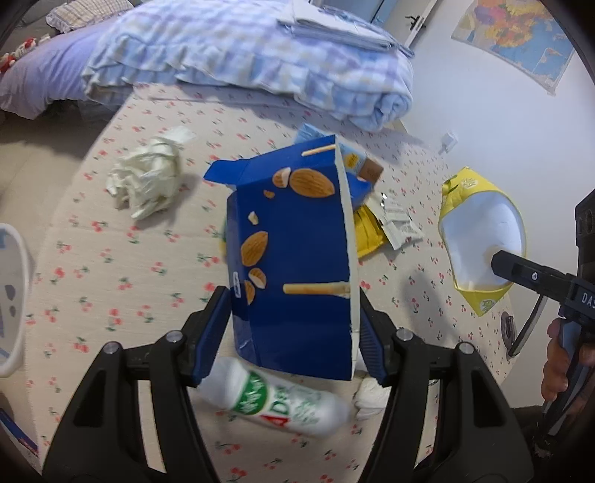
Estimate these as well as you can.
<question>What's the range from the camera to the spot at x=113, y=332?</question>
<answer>Depth: 12.7 centimeters.</answer>
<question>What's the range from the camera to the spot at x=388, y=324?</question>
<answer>Depth: 8.0 centimeters.</answer>
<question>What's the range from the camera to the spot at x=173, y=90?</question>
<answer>Depth: 29.5 centimeters.</answer>
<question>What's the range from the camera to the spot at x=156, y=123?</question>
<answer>Depth: 25.6 centimeters.</answer>
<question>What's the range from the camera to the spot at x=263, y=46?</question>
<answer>Depth: 27.5 centimeters.</answer>
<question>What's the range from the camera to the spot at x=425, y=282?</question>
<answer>Depth: 26.1 centimeters.</answer>
